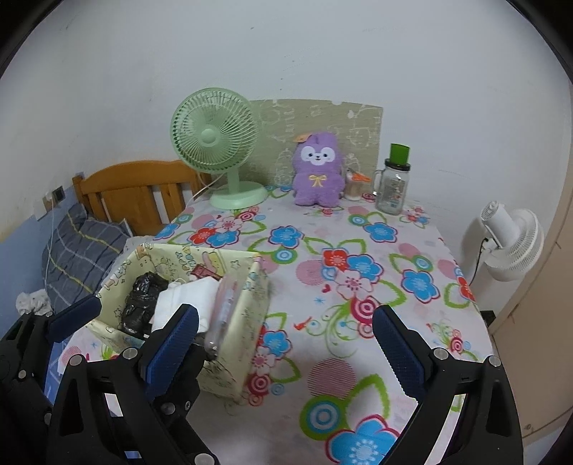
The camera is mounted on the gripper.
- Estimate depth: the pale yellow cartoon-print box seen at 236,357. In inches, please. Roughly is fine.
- approx. 7 inches
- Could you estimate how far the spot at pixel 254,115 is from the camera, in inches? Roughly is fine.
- approx. 17 inches
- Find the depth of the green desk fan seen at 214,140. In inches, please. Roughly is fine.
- approx. 17 inches
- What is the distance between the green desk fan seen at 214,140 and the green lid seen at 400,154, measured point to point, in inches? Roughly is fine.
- approx. 17 inches
